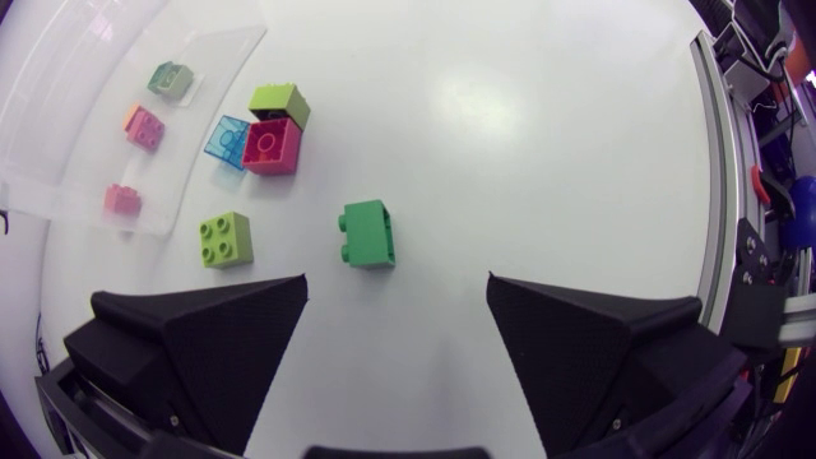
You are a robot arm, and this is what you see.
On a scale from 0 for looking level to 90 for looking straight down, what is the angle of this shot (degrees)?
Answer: approximately 80 deg
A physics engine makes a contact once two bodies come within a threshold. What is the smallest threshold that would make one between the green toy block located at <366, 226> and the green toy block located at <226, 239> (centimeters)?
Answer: approximately 7.0 cm
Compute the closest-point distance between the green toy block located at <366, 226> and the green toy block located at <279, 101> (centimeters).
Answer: approximately 7.7 cm
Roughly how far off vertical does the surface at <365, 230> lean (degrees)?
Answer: approximately 90 deg
